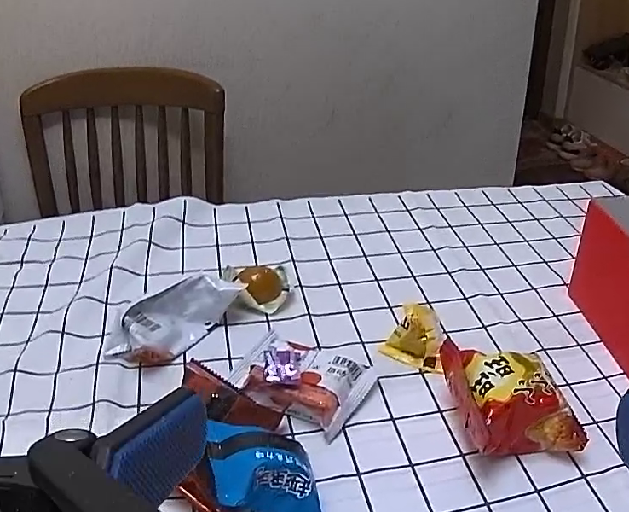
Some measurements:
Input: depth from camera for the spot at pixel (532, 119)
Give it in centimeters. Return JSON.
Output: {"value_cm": 323.1}
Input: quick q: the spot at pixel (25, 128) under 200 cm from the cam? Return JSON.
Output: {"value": true}
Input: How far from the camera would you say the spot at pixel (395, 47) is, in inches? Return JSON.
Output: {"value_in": 54.4}
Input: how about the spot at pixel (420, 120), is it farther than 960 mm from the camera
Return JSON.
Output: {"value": true}
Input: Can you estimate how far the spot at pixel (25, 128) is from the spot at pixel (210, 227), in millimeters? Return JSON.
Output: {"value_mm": 745}
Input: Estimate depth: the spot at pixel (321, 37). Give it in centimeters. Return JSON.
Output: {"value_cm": 133.3}
